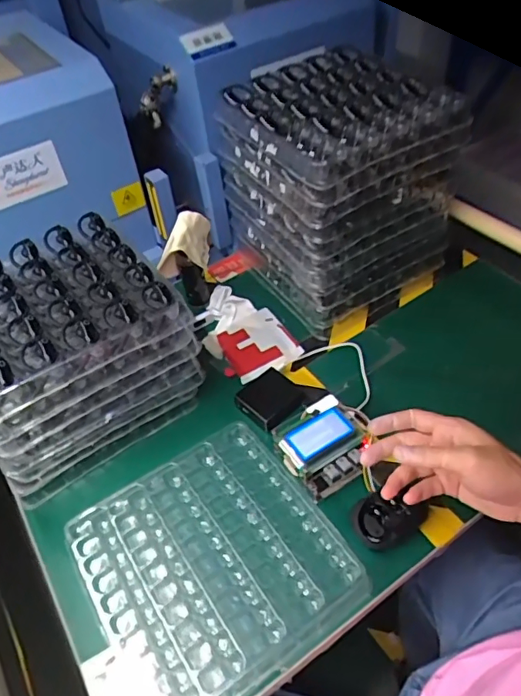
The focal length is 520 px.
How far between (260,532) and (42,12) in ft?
3.580

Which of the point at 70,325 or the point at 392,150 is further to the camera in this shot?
the point at 392,150

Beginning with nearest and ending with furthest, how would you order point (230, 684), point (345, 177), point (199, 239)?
point (230, 684), point (345, 177), point (199, 239)

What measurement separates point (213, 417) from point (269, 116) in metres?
0.408

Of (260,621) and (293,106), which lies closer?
(260,621)

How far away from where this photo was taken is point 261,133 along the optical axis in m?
0.664

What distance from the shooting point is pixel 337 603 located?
54.0 centimetres

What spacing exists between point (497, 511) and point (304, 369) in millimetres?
340

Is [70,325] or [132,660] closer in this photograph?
[132,660]

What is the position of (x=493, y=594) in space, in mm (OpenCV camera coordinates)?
(321, 339, 720)

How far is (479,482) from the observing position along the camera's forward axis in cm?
46.3

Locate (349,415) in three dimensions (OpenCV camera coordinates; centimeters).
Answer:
(11.5, 8.7, 67.9)

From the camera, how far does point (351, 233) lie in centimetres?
70.7

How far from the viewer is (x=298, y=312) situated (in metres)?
0.832

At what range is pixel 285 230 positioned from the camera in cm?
75.1

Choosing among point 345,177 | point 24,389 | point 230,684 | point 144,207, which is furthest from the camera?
point 144,207

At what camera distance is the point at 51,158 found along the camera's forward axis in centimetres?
81.0

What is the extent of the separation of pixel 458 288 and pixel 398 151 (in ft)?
1.035

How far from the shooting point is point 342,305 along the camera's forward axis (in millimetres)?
799

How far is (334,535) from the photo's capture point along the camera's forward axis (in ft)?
1.920

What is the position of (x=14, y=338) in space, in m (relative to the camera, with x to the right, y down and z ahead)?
(-0.285, -0.011, 0.605)

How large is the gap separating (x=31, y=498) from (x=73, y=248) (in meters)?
0.324

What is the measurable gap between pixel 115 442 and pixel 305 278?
346 millimetres
